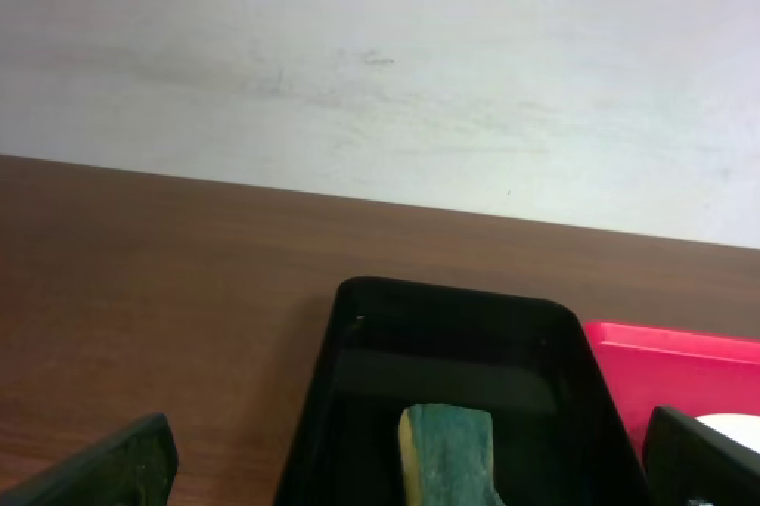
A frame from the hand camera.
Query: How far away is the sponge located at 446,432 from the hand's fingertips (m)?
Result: 0.187 meters
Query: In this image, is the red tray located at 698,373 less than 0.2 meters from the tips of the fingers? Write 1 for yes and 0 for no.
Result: 0
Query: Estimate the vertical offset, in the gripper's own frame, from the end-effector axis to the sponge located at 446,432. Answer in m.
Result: down 0.132 meters
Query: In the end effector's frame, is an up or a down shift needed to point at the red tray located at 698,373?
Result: down
